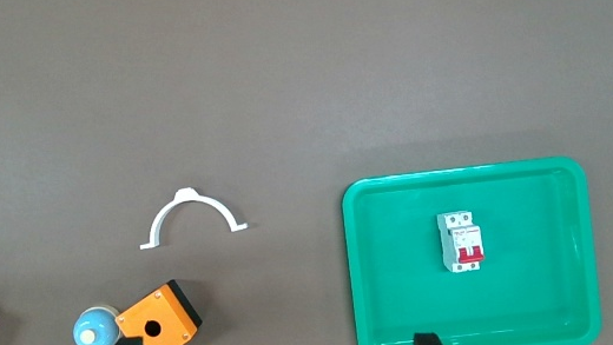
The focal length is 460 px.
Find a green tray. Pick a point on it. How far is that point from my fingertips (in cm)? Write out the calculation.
Where the fingertips would meet: at (279, 343), depth ≈ 16.4 cm
Green tray: at (531, 302), depth ≈ 64.3 cm
Forward = object depth - fingertip depth = 64.3 - 16.4 = 47.9 cm
Right of the fingertips ≈ 32.5 cm
Down from the fingertips ≈ 11.7 cm
Straight-line distance = √(forward² + right² + down²) = √(47.9² + 32.5² + 11.7²) = 59.1 cm
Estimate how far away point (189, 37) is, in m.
0.649
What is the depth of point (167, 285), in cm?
61.8
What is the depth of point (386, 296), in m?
0.648
